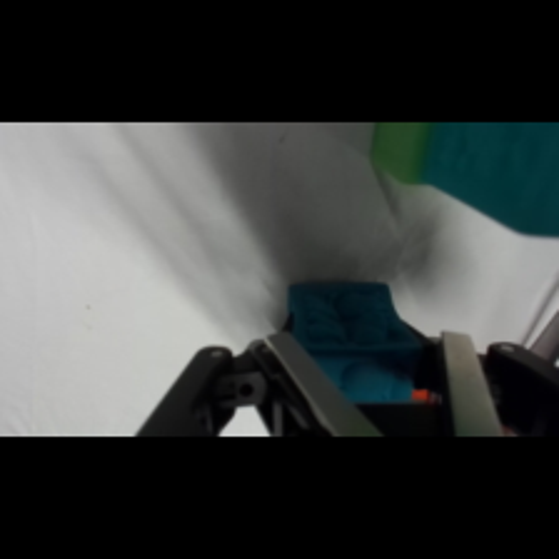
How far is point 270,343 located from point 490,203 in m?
0.076

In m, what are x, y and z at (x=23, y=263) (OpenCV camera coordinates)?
(-0.152, -0.012, 0.178)

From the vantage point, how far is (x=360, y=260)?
166mm

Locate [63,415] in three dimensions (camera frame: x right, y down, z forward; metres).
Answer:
(-0.176, 0.108, 0.245)

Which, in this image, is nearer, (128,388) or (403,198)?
(403,198)

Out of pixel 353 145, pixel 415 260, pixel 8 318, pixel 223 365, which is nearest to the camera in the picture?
pixel 223 365

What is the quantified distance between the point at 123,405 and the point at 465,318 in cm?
25.1

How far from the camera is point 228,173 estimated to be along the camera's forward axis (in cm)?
14.7

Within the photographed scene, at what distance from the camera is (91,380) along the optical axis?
0.734 ft

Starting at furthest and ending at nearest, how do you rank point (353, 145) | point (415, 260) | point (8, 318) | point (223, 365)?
point (8, 318) → point (415, 260) → point (353, 145) → point (223, 365)

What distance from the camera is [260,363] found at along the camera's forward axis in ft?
0.342

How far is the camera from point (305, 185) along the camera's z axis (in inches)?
5.84

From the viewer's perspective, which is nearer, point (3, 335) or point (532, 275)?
point (532, 275)

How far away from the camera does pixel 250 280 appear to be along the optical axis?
0.176 m

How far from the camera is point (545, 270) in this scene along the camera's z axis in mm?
162

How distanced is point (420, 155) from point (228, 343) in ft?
0.504

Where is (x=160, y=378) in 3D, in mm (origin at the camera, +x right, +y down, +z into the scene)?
(-87, 69, 219)

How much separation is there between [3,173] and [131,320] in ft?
0.330

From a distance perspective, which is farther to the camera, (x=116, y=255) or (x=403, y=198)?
(x=116, y=255)

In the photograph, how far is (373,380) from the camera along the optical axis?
0.118m

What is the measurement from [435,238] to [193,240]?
129mm

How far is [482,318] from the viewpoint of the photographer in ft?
0.587

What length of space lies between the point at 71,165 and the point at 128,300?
79mm
